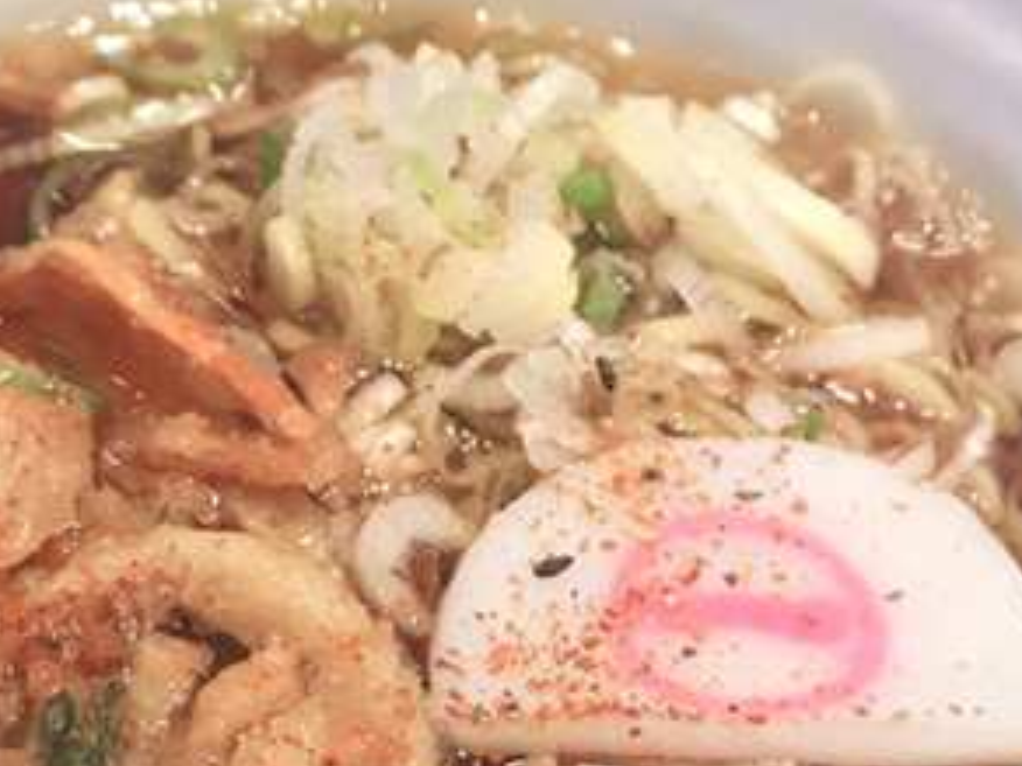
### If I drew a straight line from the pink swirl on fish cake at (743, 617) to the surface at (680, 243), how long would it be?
Close to 4.1cm.

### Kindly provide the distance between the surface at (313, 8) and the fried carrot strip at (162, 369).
5.5cm

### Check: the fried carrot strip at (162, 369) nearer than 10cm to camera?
No.

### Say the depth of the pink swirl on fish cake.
The pink swirl on fish cake sits about 20.7cm away.

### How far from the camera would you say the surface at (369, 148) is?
The depth is 22.6cm.

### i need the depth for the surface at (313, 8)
24.9cm from the camera.

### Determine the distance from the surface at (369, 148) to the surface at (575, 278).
2.1cm or so.

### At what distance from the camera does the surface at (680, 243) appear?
Roughly 23.0cm from the viewpoint.

